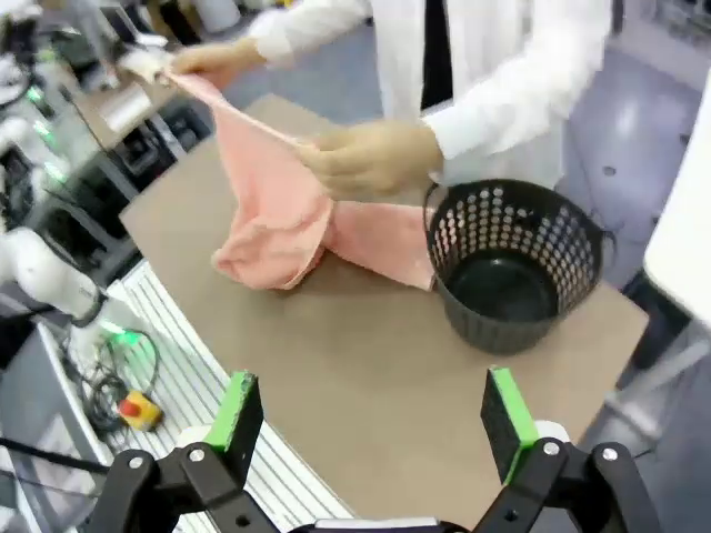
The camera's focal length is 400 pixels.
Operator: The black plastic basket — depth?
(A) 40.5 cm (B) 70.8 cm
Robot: (B) 70.8 cm
